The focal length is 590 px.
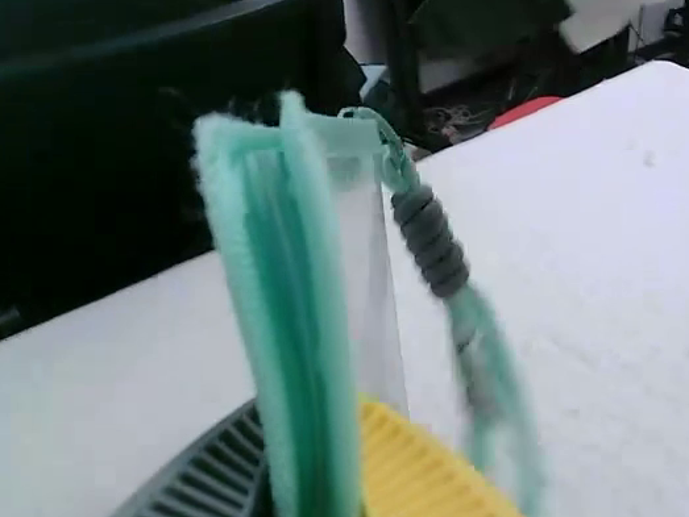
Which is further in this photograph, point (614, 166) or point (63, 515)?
point (614, 166)

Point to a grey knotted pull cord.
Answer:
[434,242]

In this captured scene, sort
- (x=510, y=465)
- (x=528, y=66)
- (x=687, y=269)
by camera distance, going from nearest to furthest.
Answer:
(x=510, y=465) < (x=687, y=269) < (x=528, y=66)

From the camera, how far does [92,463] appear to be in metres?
0.352

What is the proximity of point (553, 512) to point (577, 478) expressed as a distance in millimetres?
24

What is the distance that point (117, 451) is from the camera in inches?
14.00

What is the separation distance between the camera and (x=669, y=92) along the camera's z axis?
0.661 meters

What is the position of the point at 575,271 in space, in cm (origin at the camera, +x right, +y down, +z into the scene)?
(16.5, 1.0, 42.7)

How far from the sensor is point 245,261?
0.105 metres

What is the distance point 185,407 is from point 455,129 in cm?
210.5

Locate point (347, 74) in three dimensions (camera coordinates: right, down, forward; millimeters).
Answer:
(4, -249, 815)

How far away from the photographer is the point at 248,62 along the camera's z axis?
23.76 inches

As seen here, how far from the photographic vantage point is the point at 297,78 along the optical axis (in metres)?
0.665

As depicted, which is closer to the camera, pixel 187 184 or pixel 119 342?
pixel 119 342

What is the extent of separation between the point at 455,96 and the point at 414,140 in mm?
398

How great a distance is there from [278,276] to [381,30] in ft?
7.461

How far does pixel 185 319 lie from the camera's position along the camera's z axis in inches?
17.93

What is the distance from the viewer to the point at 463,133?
7.458 feet
